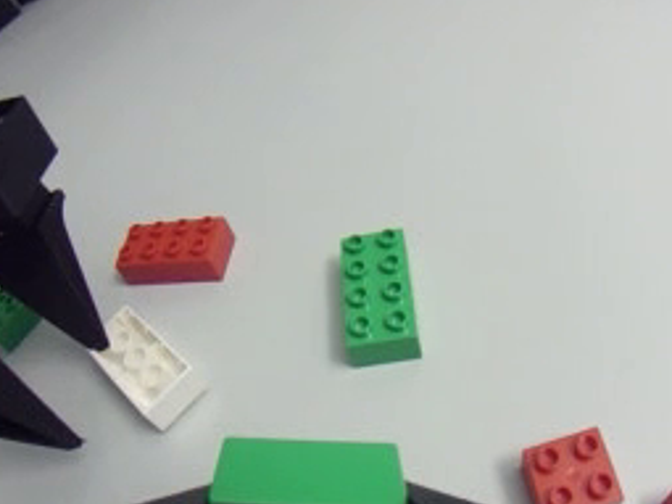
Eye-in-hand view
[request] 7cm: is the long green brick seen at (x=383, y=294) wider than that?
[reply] no
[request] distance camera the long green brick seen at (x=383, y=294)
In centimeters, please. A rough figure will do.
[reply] about 27cm
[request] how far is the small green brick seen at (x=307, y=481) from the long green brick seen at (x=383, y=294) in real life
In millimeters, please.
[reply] about 177mm
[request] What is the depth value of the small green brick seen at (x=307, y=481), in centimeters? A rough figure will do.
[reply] about 10cm
